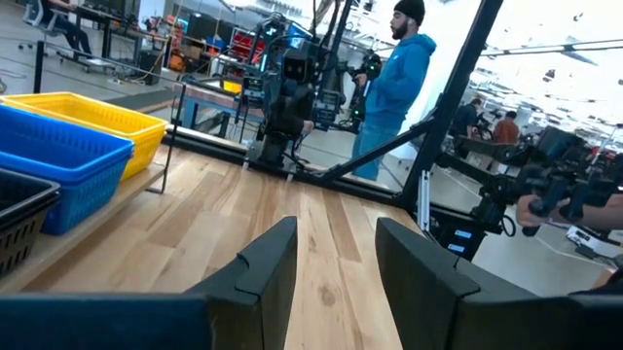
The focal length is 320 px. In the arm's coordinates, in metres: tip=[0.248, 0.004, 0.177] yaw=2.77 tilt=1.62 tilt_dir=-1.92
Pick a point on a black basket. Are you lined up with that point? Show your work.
Black basket: pixel (29, 193)
Where the gripper would land, going straight down: below the picture
Offset right in the picture ≈ -0.211 m
Offset up in the picture ≈ 0.125 m
Picture right, in the arm's axes = (cos(yaw), sin(yaw)) = (cos(2.77), sin(2.77)) = (-0.932, 0.363)
Picture up, in the arm's axes = (-sin(yaw), cos(yaw)) = (-0.363, -0.932)
Move = offset right · picture right + offset up · picture up = -0.211 · (-0.932, 0.363) + 0.125 · (-0.363, -0.932) = (0.151, -0.193) m
Target = tip + move = (0.248, 0.004) + (0.151, -0.193) = (0.399, -0.189) m
Length of the move = √(0.151² + (-0.193)²) = 0.245 m
Lined up (within 0.02 m)? 0.245 ≥ 0.02, so no
